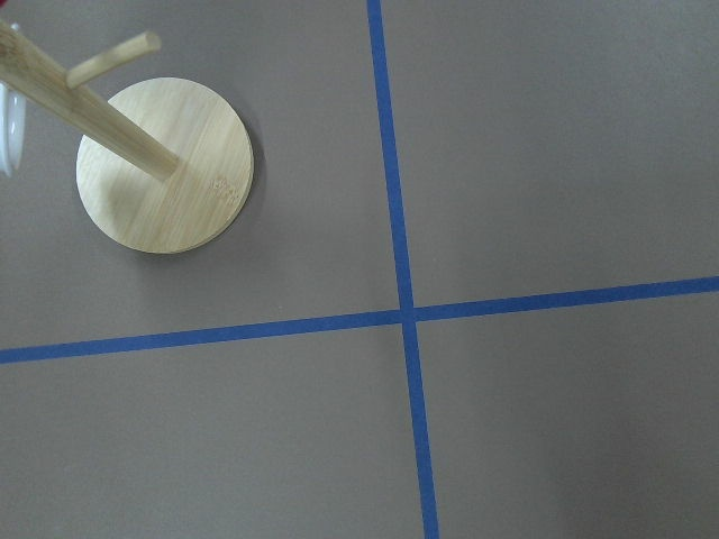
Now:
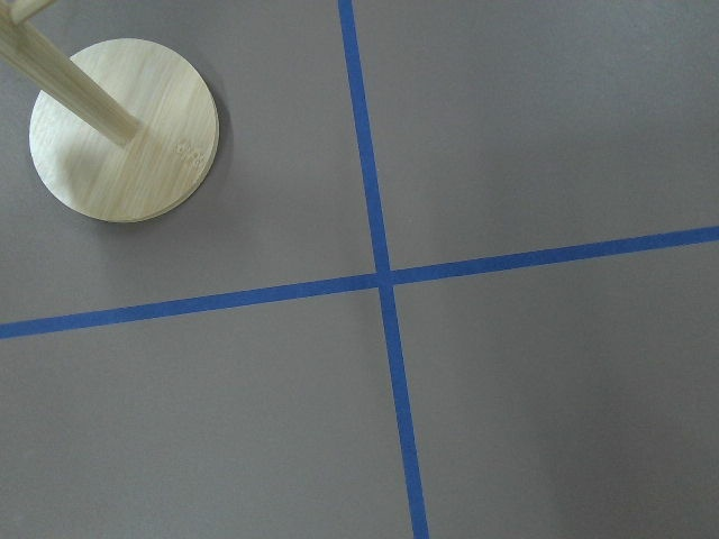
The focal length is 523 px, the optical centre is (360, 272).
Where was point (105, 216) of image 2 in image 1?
[144, 247]
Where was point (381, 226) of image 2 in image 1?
[406, 263]
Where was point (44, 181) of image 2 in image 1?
[89, 212]
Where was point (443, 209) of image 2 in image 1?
[467, 248]
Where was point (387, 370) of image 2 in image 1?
[407, 404]
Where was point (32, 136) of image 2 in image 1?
[78, 169]
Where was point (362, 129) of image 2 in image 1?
[391, 168]
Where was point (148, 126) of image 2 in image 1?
[187, 162]
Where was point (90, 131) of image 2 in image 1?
[132, 168]
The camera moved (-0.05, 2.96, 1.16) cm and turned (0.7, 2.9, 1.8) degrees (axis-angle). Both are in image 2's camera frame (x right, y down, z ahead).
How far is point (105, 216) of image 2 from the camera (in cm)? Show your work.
Match in image 1: (144, 247)
Lens distortion: small
Without the rotation = (144, 247) rotated by (-0.7, -2.9, -1.8) degrees = (112, 260)
Parallax in y = 260 - 216 = 44 px
Pixels from centre = 260 - 272 = -12 px
Depth = (focal length · move down - pixels from centre · move ahead) / parallax = (523 · 2.96 - (-12) · 1.16) / 44 = (1548.08 - (-13.92)) / 44 = 1562 / 44 = 35.5 cm
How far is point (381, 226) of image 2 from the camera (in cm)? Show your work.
Match in image 1: (406, 263)
Lens distortion: small
Without the rotation = (406, 263) rotated by (-0.7, -2.9, -1.8) degrees = (379, 268)
Parallax in y = 268 - 226 = 42 px
Pixels from centre = 268 - 272 = -4 px
Depth = (focal length · move down - pixels from centre · move ahead) / parallax = (523 · 2.96 - (-4) · 1.16) / 42 = (1548.08 - (-4.64)) / 42 = 1552.72 / 42 = 37.0 cm
